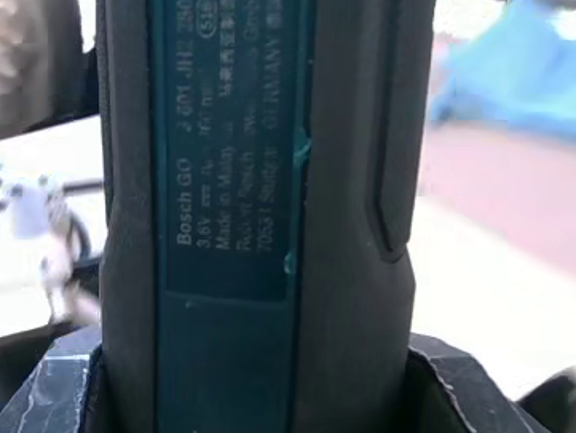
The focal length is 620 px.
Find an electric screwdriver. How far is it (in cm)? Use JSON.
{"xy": [267, 40], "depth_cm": 5.7}
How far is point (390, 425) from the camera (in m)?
0.075
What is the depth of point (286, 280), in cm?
6.2
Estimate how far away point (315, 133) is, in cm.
5.8
